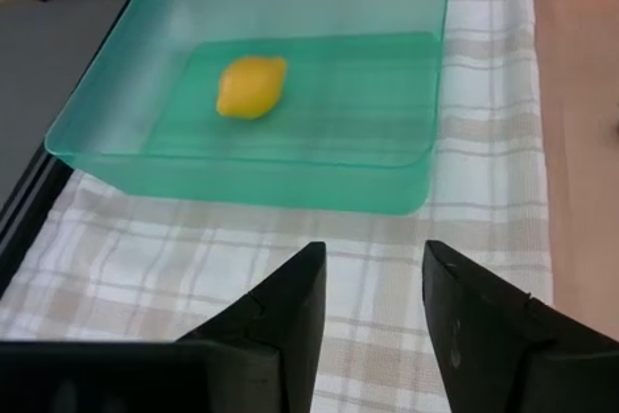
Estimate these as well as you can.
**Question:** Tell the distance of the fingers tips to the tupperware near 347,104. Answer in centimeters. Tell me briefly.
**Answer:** The gap from the gripper tips to the tupperware near 347,104 is around 23.1 cm.

